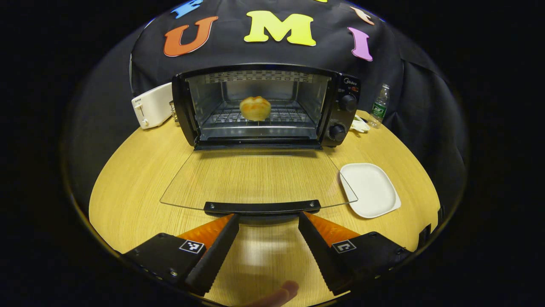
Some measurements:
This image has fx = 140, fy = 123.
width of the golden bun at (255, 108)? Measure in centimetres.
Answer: about 6.7 cm
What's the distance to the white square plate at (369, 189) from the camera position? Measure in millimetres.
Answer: about 206 mm
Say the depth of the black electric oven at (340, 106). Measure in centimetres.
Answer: about 20.9 cm
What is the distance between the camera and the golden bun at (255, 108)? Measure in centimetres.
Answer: about 26.5 cm
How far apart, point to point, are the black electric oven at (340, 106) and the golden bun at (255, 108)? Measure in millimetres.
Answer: about 169 mm
